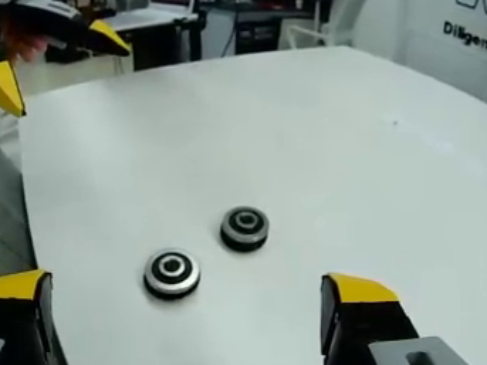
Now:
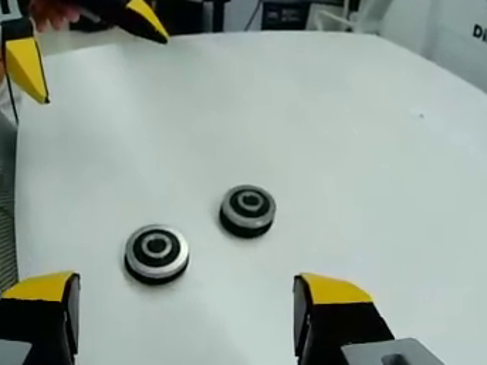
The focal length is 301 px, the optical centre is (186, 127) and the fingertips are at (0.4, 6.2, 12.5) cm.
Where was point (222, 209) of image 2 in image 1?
[222, 229]
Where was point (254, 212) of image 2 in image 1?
[251, 229]
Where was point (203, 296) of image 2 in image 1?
[214, 308]
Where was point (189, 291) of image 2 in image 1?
[202, 304]
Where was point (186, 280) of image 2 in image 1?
[199, 294]
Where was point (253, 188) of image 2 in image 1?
[248, 208]
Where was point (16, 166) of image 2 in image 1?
[25, 207]
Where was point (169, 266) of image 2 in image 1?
[184, 282]
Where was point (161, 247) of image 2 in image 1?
[175, 267]
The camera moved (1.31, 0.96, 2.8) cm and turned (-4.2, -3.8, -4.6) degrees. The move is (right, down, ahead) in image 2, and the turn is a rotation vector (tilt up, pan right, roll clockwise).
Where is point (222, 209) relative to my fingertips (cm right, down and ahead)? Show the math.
Same point in image 1: (222, 229)
Lens distortion: small
With the camera's turn undone = (222, 229) rotated by (4.2, 3.8, 4.6) degrees = (234, 209)
Disparity in x = 234 - 222 = 12 px
Pixels from centre = 234 - 186 = 48 px
Depth = (focal length * move right - pixels from centre * move ahead) / disparity = (301 * 1.31 - 48 * 2.8) / 12 = (394.31 - 134.4) / 12 = 259.91 / 12 = 21.7 cm
Right of the camera ~ 2.6 cm
Down from the camera ~ 6.1 cm
From the fingertips = (right, down, depth) - fingertips = (2.6, 6.1, 21.7) - (0.4, 6.2, 12.5) = (2.2, -0.1, 9.2) cm
If I closed now, would that point be between the fingertips? no
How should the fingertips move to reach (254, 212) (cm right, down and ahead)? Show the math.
Same point in image 1: (251, 229)
Lens distortion: small
With the camera's turn undone = (251, 229) rotated by (4.2, 3.8, 4.6) degrees = (263, 212)
Disparity in x = 263 - 254 = 9 px, too small to triangulate
Depth ~ 21.4 cm
Right of the camera ~ 5.1 cm
Down from the camera ~ 6.3 cm
From the fingertips = (right, down, depth) - fingertips = (5.1, 6.3, 21.4) - (0.4, 6.2, 12.5) = (4.7, 0.1, 8.9) cm
If I closed now, would that point be between the fingertips? no
